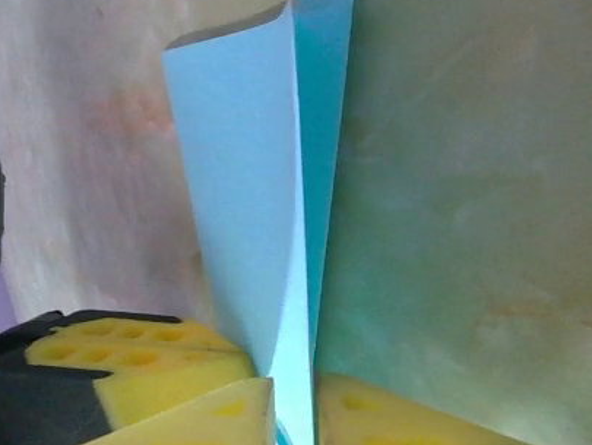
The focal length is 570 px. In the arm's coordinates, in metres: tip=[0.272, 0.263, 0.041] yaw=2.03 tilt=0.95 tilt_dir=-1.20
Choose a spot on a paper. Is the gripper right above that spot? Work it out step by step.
Paper: pixel (256, 85)
Spot straight below the gripper: (415, 335)
Gap right in the picture ≈ -0.039 m
Gap up in the picture ≈ 0.043 m
Picture right, in the arm's axes = (cos(yaw), sin(yaw)) = (cos(2.03), sin(2.03)) = (-0.443, 0.896)
Picture up, in the arm's axes = (-sin(yaw), cos(yaw)) = (-0.896, -0.443)
Move = gap right * picture right + gap up * picture up = -0.039 * (-0.443, 0.896) + 0.043 * (-0.896, -0.443) = (-0.021, -0.054) m
New position = tip + move = (0.272, 0.263) + (-0.021, -0.054) = (0.251, 0.209) m
Distance to move = sqrt((-0.021)^2 + (-0.054)^2) = 0.058 m
Lined up (within 0.02 m)? 0.058 >= 0.02, so no
